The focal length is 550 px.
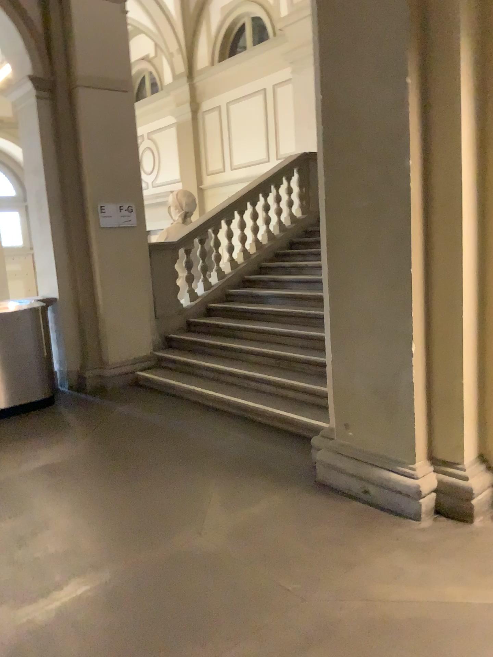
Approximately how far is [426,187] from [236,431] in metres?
2.38

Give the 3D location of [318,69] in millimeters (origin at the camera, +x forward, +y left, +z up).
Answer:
(2951, -381, 1382)

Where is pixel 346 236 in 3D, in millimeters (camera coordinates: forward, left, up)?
(2977, -537, 490)

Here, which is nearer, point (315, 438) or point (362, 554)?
point (362, 554)

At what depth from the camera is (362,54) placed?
2748 millimetres

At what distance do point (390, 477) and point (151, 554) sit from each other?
128 cm

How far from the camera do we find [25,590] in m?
2.43

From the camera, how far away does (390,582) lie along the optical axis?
230 cm

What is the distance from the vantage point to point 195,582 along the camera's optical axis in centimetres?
238

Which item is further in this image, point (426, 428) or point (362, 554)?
point (426, 428)

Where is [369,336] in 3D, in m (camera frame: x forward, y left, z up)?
(2.98, -0.66, -0.05)

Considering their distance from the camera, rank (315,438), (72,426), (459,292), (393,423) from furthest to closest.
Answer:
(72,426)
(315,438)
(393,423)
(459,292)

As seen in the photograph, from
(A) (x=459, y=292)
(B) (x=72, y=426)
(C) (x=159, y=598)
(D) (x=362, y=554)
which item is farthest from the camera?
(B) (x=72, y=426)

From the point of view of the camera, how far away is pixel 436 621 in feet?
6.78

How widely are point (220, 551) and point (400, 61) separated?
8.18 ft

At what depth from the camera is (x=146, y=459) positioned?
12.6 feet

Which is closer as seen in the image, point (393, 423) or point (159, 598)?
point (159, 598)

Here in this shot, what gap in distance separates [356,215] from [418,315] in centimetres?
62

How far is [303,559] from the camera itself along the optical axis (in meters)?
2.50

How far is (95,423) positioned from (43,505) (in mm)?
1474

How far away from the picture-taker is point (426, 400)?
2.83 m

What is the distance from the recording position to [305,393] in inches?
179

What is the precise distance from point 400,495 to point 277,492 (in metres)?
0.71
